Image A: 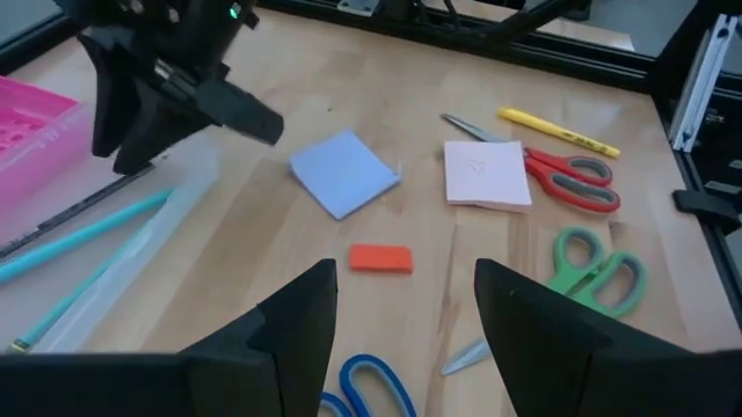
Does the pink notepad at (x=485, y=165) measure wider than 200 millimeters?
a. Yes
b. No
b. No
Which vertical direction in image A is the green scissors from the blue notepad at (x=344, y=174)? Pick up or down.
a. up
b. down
b. down
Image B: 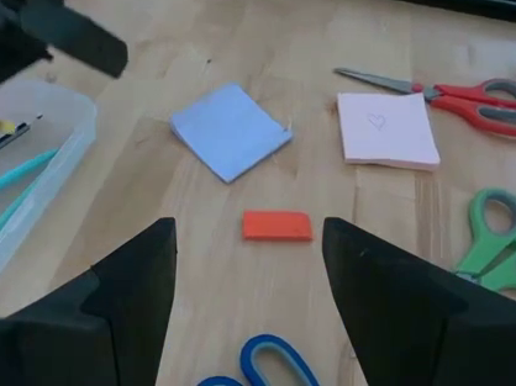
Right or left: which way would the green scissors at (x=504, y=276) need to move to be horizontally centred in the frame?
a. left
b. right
a. left
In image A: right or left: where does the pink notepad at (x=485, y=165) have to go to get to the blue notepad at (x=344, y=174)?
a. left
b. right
a. left
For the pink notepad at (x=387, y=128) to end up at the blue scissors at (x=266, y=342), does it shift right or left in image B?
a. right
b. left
b. left
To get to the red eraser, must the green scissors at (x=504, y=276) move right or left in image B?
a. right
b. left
b. left
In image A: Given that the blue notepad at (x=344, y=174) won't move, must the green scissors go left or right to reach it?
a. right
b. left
b. left
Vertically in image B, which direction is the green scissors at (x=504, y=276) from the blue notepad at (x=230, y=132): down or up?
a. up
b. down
b. down
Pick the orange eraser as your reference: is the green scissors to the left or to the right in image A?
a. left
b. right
b. right
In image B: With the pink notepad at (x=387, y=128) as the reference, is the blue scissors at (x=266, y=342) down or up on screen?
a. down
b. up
a. down
